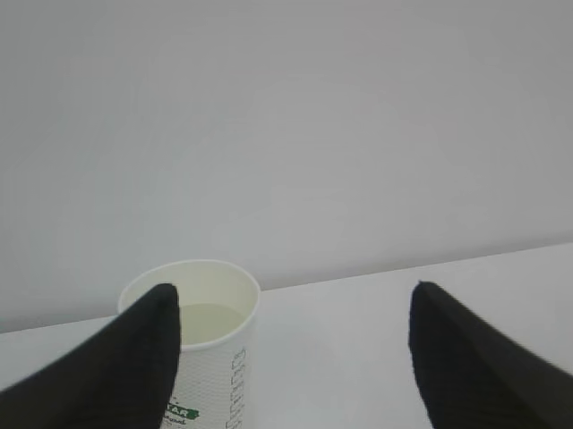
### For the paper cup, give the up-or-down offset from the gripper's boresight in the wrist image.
13 cm down

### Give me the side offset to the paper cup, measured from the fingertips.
5 cm to the left

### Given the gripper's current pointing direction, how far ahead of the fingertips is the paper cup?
Approximately 10 cm

